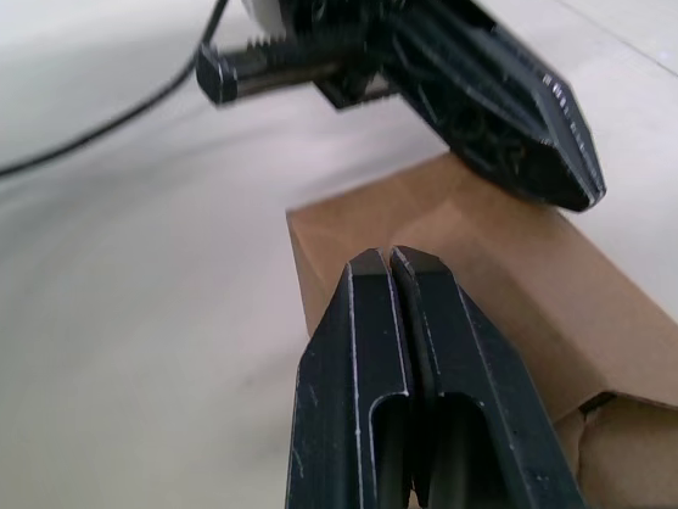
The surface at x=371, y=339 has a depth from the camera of 6.6cm.
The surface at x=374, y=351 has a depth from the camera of 6.4cm.
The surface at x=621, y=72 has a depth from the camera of 26.9cm.
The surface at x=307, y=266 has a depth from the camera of 12.0cm.
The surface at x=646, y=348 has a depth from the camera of 9.2cm.
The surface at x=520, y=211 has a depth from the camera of 12.5cm.
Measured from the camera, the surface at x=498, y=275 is 10.8cm away.
